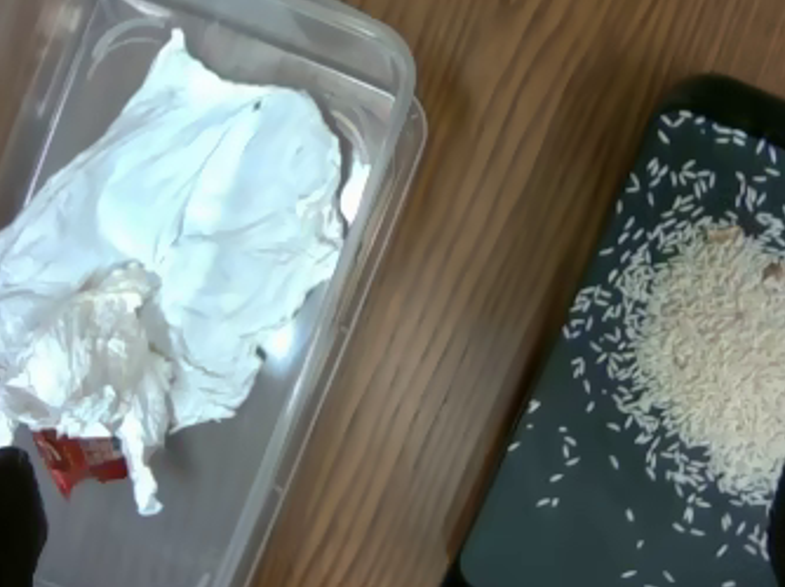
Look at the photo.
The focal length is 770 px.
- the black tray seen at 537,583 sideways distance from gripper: 6cm right.
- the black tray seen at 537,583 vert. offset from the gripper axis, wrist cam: 24cm down.
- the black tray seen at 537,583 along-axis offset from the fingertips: 19cm.
